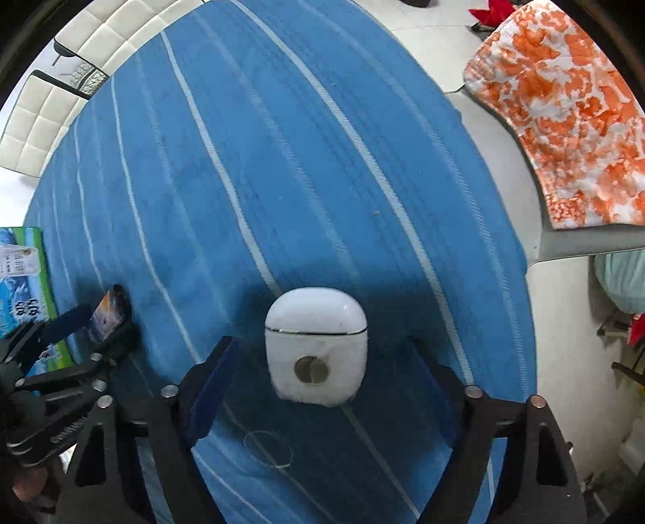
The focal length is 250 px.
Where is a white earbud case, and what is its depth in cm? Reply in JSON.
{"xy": [317, 347], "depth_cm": 8.7}
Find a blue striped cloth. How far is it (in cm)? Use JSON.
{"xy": [282, 161], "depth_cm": 10.4}
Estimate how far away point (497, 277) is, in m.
0.096
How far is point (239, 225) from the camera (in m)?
0.108
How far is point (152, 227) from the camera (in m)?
0.114
